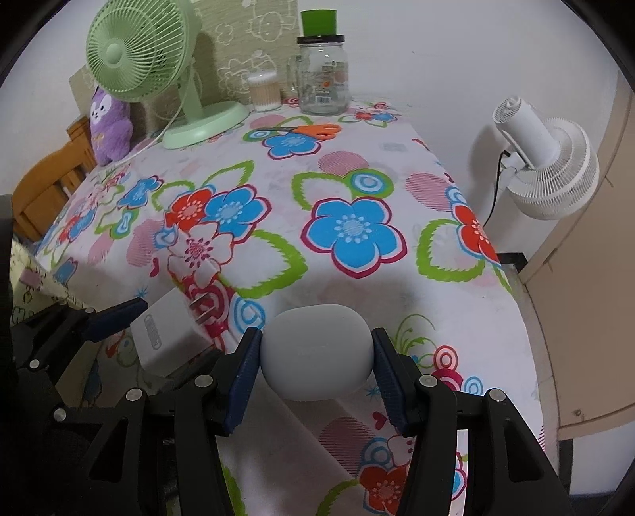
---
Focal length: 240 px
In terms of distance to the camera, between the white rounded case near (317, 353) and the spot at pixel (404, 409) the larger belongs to the white rounded case near (317, 353).
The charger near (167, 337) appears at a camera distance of 5 inches.
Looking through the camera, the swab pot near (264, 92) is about 14 inches away.
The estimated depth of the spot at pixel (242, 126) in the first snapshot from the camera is 13 inches.
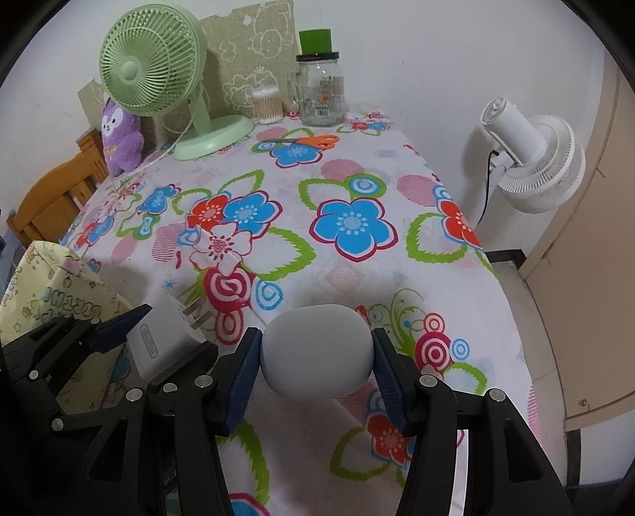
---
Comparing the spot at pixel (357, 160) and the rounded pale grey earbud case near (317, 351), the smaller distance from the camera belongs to the rounded pale grey earbud case near (317, 351).
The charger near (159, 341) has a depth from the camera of 5 inches.
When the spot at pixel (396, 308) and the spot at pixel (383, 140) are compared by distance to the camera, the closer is the spot at pixel (396, 308).
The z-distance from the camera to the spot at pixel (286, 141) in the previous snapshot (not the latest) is 11 inches.
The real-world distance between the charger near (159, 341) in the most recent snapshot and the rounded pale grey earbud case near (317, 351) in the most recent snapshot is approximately 4 inches.
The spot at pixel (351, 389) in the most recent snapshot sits 4 inches from the camera.
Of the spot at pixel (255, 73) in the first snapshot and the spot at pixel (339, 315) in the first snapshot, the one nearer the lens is the spot at pixel (339, 315) in the first snapshot.
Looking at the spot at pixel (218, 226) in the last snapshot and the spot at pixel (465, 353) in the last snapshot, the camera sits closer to the spot at pixel (465, 353) in the last snapshot.
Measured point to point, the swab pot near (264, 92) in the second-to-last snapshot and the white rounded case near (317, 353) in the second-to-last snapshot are 17 inches apart.
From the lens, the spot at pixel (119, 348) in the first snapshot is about 5 inches away.
